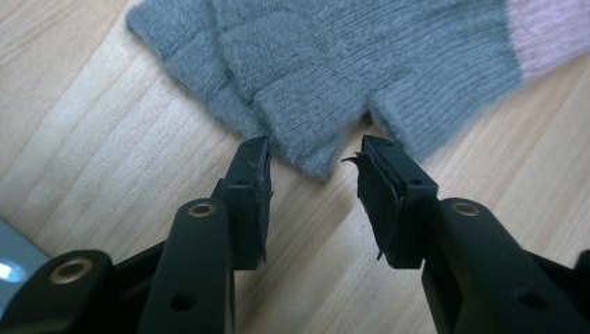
How far apart are the spot at (487, 157) and the spot at (448, 284) in real space, point to point? Answer in a sentence.
The spot at (487, 157) and the spot at (448, 284) are 82 mm apart.
which is nearer, the spot at (230, 78) or the spot at (448, 284)
Answer in a sentence.
The nearer to the camera, of the spot at (230, 78) and the spot at (448, 284), is the spot at (448, 284).
Tell me the distance from the viewpoint to the spot at (487, 157). Answer in a sentence.
The depth of the spot at (487, 157) is 126 mm.
